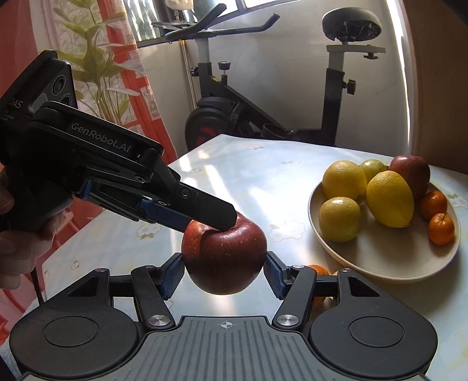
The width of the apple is 1.9 inches.
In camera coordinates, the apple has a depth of 4.5 inches.
